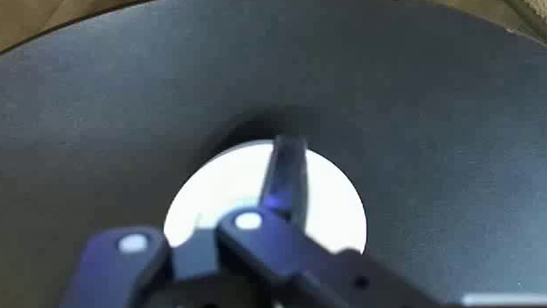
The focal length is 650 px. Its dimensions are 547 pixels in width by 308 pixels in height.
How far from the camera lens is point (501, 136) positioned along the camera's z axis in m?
0.61

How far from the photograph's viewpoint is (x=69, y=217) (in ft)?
1.97

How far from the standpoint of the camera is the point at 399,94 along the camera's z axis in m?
0.59

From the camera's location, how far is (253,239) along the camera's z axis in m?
0.11

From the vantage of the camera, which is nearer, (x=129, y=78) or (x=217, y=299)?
(x=217, y=299)

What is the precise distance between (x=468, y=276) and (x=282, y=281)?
0.61m

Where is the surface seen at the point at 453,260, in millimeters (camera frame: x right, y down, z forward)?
(186, 110, 658)

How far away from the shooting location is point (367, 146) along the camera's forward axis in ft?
1.99

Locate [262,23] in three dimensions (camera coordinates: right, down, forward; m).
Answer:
(-0.009, -0.114, 0.564)

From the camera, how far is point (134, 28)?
1.841 ft

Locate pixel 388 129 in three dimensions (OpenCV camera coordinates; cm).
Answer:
(10.9, -2.3, 60.1)

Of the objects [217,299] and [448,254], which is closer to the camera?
[217,299]

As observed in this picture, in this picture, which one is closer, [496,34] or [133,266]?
[133,266]

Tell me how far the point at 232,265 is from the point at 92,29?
48.0cm

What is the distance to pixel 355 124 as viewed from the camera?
1.960ft

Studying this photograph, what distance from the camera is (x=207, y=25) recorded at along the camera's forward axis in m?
0.56

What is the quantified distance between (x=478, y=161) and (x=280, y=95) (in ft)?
0.68

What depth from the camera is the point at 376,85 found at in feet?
1.93

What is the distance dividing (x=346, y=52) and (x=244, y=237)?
480 millimetres

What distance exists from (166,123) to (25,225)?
0.486ft

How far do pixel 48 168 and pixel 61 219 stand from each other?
4.8cm
